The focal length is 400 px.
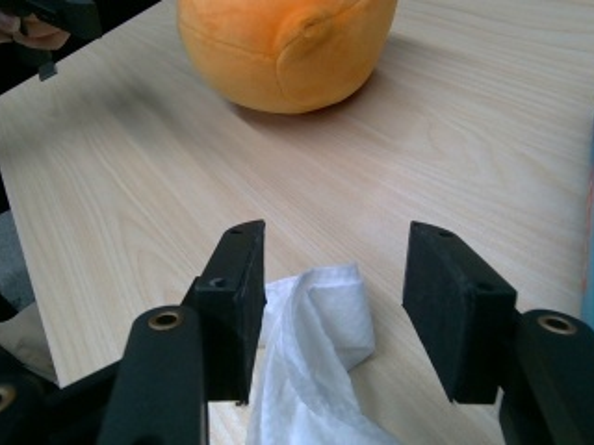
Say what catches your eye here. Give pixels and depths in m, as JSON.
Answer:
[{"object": "tissue", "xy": [312, 353], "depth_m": 0.148}]

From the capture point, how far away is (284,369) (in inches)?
5.82

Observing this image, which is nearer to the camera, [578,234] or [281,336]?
[281,336]

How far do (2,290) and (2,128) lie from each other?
1.14m

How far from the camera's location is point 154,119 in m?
0.34

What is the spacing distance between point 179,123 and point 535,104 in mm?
254

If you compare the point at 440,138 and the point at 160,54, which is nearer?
the point at 440,138

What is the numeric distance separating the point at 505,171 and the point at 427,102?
7.5 centimetres

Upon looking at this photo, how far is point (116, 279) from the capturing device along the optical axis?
23.8 cm

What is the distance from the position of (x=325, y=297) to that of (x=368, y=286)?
0.126 feet

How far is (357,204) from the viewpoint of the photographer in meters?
0.22

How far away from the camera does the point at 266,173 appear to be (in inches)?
10.18

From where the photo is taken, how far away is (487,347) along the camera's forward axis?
7.0 centimetres

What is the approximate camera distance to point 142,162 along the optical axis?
0.31m

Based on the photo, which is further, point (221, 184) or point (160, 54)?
point (160, 54)

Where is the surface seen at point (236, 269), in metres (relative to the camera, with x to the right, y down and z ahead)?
(-0.012, 0.009, 0.078)

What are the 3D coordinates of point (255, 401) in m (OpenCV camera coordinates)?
(-0.017, 0.072, 0.161)

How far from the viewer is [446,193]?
0.21 metres
